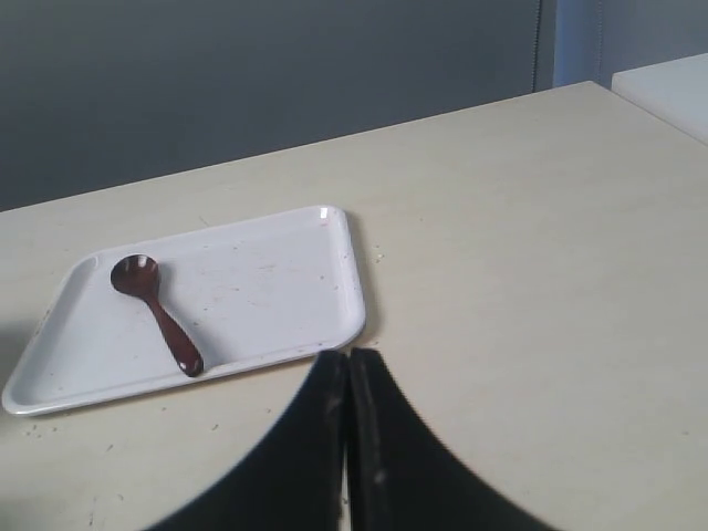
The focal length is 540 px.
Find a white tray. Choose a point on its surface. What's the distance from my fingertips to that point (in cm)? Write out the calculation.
Where the fingertips would meet: pixel (350, 386), depth ≈ 12.0 cm
White tray: pixel (263, 292), depth ≈ 43.2 cm
Forward = object depth - fingertip depth = 43.2 - 12.0 = 31.2 cm
Right of the fingertips ≈ -7.0 cm
Down from the fingertips ≈ 0.8 cm
Straight-line distance = √(forward² + right² + down²) = √(31.2² + (-7.0)² + 0.8²) = 32.0 cm
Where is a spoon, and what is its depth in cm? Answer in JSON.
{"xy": [136, 273], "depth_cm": 47.4}
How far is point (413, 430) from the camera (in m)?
0.083
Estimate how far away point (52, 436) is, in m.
0.355
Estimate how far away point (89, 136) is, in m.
0.771
